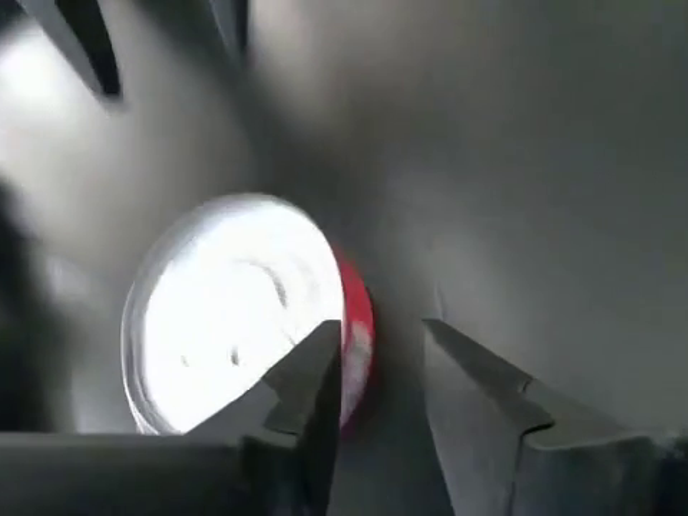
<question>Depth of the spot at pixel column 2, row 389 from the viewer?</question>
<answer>Looks like 22.8 centimeters.</answer>
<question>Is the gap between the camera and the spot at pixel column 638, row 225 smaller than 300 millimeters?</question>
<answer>Yes.</answer>
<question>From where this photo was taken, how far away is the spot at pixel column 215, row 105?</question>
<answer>It's roughly 23.9 centimeters from the lens.</answer>
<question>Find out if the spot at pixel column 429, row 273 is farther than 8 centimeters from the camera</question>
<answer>Yes.</answer>
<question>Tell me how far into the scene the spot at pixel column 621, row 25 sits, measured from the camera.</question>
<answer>17.1 centimeters from the camera.</answer>
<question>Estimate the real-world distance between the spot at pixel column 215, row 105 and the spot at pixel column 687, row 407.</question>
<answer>I'd say 23.0 centimeters.</answer>
